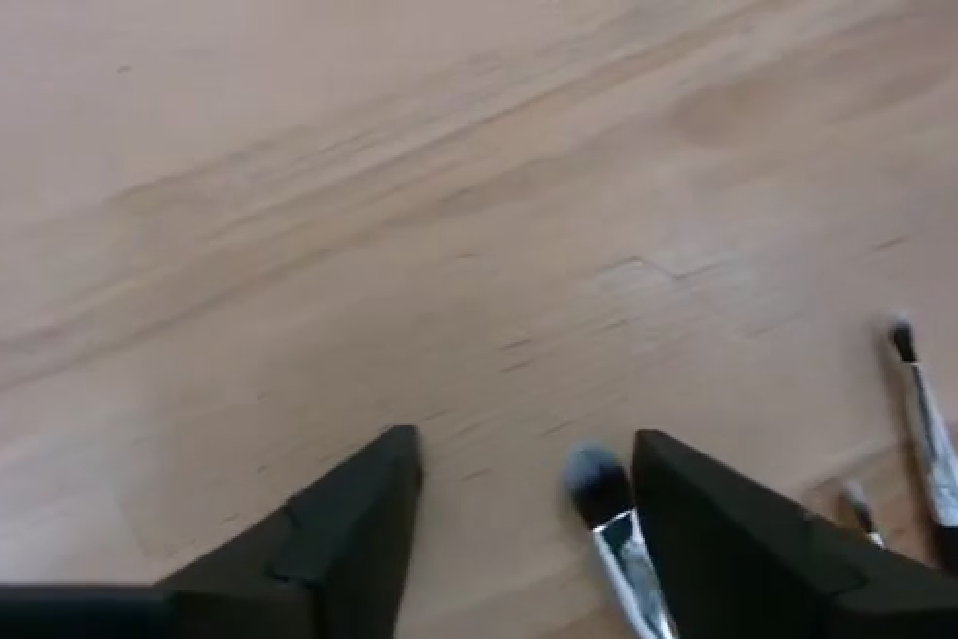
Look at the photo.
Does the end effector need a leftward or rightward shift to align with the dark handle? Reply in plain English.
Right!
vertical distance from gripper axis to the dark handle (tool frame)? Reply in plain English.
Should be 1.1 cm down.
